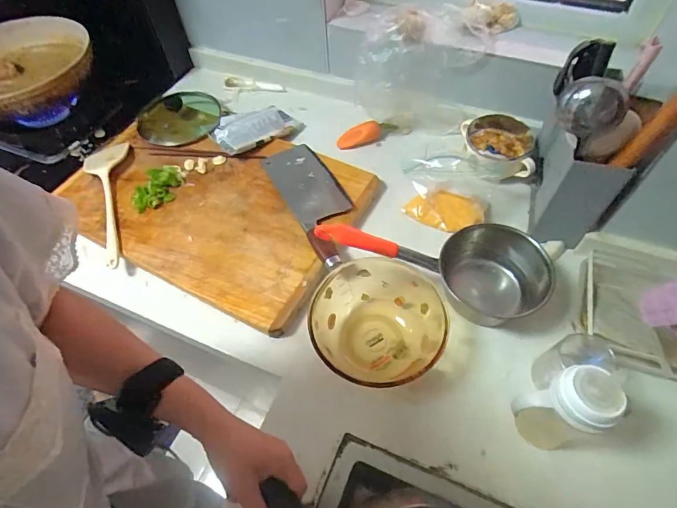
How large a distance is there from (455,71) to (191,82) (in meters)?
0.648

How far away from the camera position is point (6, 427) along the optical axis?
0.218m

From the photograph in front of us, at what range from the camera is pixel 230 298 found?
2.004 feet

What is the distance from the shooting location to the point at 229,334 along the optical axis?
0.609 metres

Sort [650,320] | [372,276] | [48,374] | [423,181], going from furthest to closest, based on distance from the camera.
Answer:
[423,181] > [372,276] > [650,320] > [48,374]

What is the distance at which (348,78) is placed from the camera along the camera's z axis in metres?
0.856

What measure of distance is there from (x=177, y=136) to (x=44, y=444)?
2.275 feet

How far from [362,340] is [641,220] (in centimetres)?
43.7

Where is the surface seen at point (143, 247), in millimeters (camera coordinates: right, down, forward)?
(-325, -11, 671)

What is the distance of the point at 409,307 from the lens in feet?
1.998

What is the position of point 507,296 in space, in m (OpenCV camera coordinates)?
(0.260, 0.065, 0.618)

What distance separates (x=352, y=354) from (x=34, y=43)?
3.283 feet

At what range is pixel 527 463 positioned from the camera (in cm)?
50.8

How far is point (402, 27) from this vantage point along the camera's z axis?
0.701 metres

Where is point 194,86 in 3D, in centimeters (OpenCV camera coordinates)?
(-35.5, -41.4, 99.4)

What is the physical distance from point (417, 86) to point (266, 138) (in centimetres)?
30.7

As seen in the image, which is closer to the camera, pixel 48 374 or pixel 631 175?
pixel 48 374

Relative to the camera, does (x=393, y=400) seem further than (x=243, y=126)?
No

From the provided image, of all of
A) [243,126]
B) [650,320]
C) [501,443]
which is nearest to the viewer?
[650,320]

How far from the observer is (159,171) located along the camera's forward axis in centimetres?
75.1

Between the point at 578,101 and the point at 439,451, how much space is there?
0.460 metres

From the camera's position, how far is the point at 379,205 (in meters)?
0.730

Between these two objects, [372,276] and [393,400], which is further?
[372,276]
